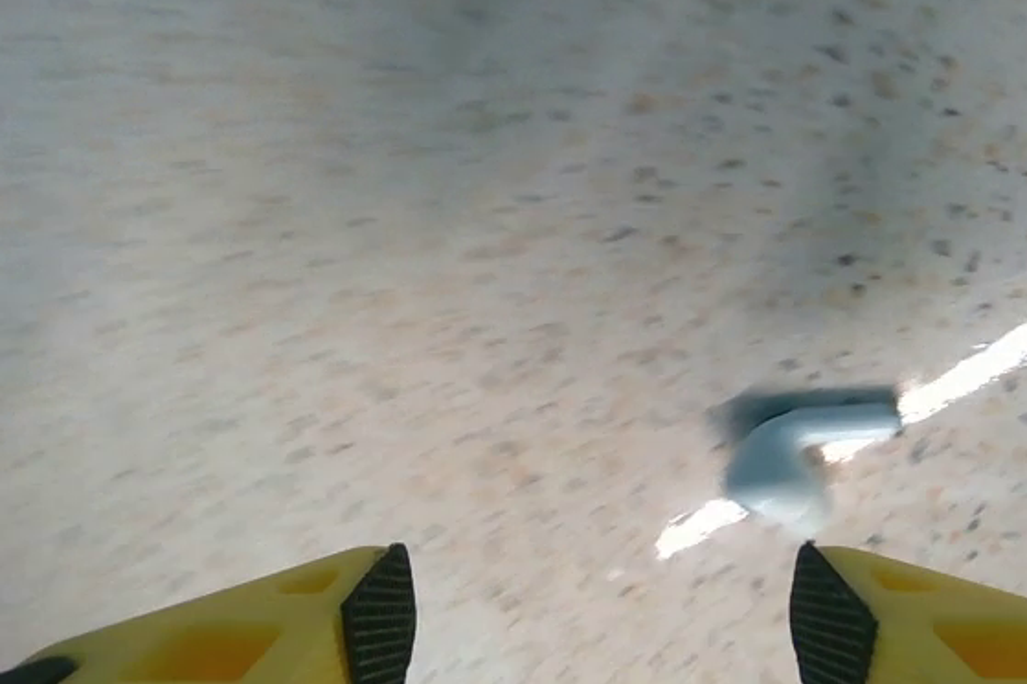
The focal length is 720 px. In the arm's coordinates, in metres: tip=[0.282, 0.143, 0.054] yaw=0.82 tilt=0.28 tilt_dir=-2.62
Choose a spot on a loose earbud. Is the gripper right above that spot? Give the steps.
Loose earbud: pixel (794, 453)
Spot straight below the gripper: (668, 405)
Gap right in the picture ≈ 0.023 m
Gap up in the picture ≈ -0.006 m
Picture right, in the arm's axes = (cos(yaw), sin(yaw)) = (cos(0.82), sin(0.82)) = (0.682, 0.731)
Picture up, in the arm's axes = (-sin(yaw), cos(yaw)) = (-0.731, 0.682)
Move = gap right · picture right + gap up · picture up = 0.023 · (0.682, 0.731) + (-0.006) · (-0.731, 0.682) = (0.020, 0.013) m
New position = tip + move = (0.282, 0.143) + (0.020, 0.013) = (0.302, 0.156) m
Distance to move = √(0.020² + 0.013²) = 0.024 m
Lined up (within 0.02 m)? 0.024 ≥ 0.02, so no
